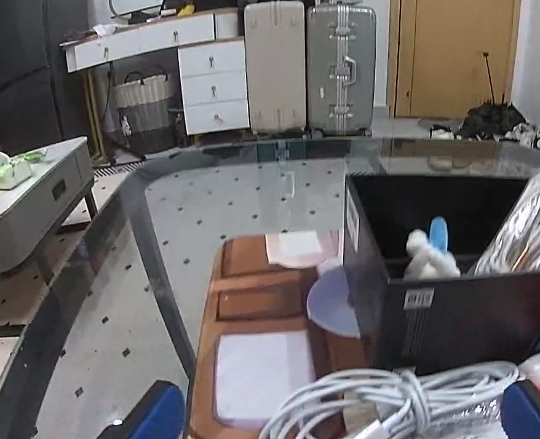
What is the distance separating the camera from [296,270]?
281 mm

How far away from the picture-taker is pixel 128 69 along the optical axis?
7.189 feet

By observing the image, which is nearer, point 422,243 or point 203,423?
point 203,423

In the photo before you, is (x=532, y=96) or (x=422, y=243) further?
(x=532, y=96)

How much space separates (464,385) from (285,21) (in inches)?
73.95

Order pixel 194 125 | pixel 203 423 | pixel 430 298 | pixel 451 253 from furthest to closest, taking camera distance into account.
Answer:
pixel 194 125 > pixel 451 253 > pixel 203 423 > pixel 430 298

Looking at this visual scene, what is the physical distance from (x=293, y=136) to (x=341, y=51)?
518 millimetres

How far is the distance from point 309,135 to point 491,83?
1442mm

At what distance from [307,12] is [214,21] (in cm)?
45.9

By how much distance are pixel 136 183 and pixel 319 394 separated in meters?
0.44

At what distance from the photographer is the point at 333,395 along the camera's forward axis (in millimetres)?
160

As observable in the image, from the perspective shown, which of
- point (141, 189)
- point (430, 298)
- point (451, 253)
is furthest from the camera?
point (141, 189)

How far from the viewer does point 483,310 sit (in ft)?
0.50

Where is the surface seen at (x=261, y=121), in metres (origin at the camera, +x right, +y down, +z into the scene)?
(-0.056, -0.521, 1.973)

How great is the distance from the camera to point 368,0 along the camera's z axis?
2027 millimetres

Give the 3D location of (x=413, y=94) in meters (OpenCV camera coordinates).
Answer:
(0.920, -0.865, 2.319)

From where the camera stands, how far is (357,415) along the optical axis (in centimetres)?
16.8

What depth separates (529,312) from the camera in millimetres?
151

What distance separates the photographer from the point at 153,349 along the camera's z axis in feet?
0.80

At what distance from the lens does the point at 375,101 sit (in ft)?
7.80

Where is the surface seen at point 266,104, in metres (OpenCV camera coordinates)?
(-0.037, -0.601, 1.926)

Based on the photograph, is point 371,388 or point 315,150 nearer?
point 371,388

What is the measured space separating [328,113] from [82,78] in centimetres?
146.6
